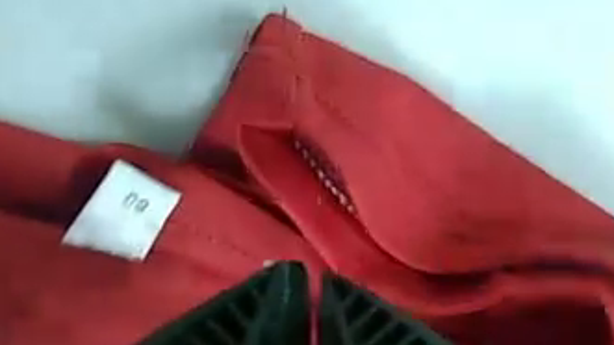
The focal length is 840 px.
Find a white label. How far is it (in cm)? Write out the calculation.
Location: (121, 221)
Opposite edges: (102, 250), (146, 175)
Size in the image = √((146 - 102)² + (250 - 175)²) = 87 px
Physical size ≈ 1.7 cm
Distance from the camera = focal length × physical size / size in the image = 840 × 1.7 / 87 = 16.4 cm
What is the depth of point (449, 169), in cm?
17.6
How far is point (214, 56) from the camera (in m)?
0.179
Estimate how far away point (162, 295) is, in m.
0.164
